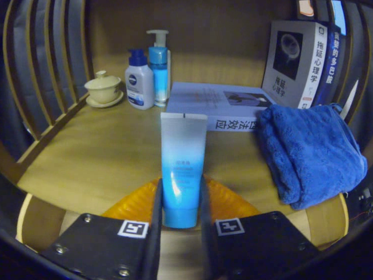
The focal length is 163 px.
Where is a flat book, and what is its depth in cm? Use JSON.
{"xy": [215, 104], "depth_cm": 29.8}
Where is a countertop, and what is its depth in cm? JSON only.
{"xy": [98, 156], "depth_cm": 21.2}
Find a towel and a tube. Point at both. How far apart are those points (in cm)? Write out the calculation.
Towel: at (310, 156), depth ≈ 13.9 cm
Tube: at (183, 166), depth ≈ 12.4 cm
Offset in the image plane ≈ 14.6 cm
Depth offset = 13.9 - 12.4 = 1.5 cm
Total distance = sqrt(offset in the image plane^2 + depth offset^2) = sqrt(14.6^2 + 1.5^2) = 14.7 cm
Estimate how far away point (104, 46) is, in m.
0.34
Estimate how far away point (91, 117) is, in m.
0.30
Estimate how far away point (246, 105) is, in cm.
29.7
